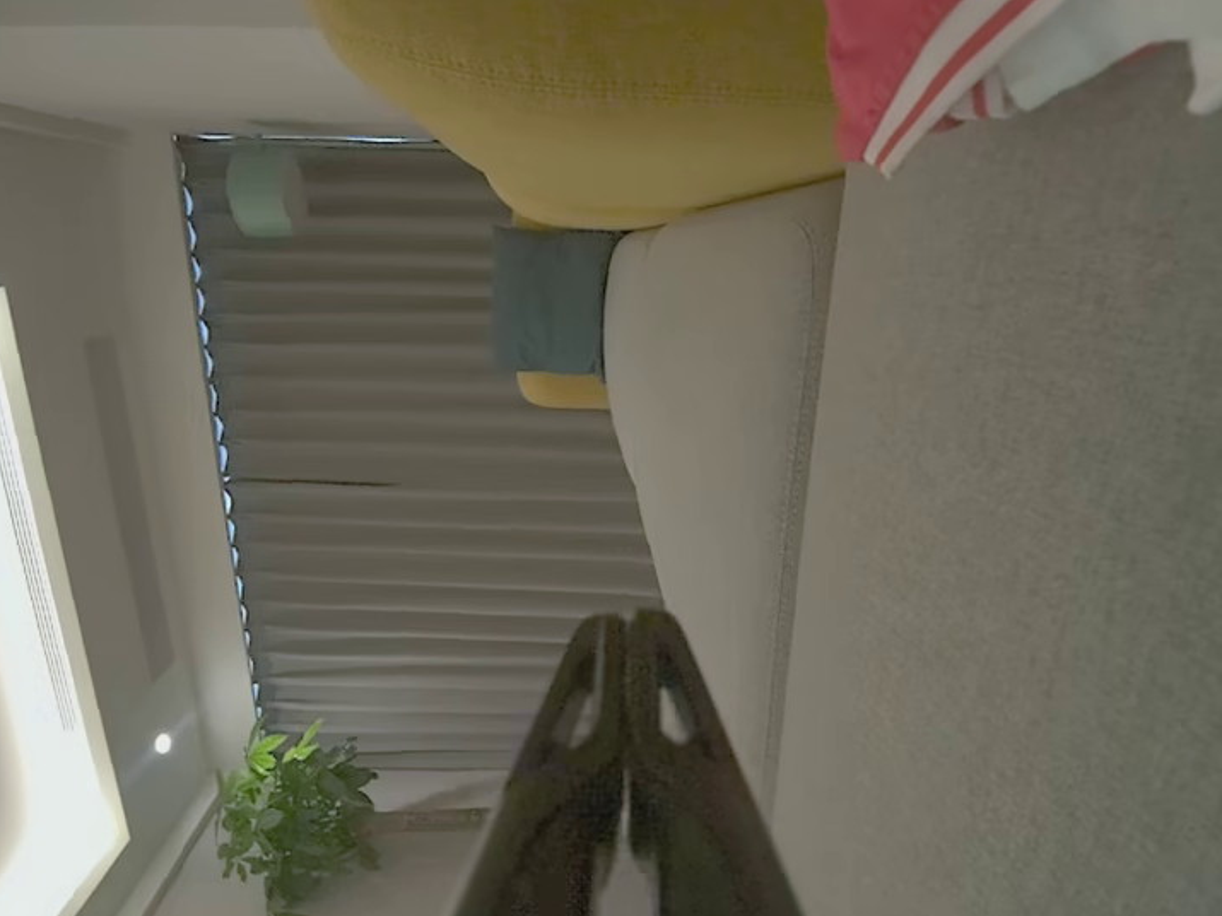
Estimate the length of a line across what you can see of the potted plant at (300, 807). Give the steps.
Real size ≈ 68.8 cm
Edges: (224, 865), (358, 764)
Size in the image = √((358 − 224)² + (865 − 764)²) = 168 px
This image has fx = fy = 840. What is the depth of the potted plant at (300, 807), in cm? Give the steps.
Distance from the camera = focal length × real size ÷ size in the image = 840 × 68.8 ÷ 168 = 344.0 cm
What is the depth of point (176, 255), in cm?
345.3
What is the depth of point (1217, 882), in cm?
15.3
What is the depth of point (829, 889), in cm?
35.7
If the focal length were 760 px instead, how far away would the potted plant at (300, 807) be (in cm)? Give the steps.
Distance from the camera = focal length × real size ÷ size in the image = 760 × 68.8 ÷ 168 = 311.2 cm
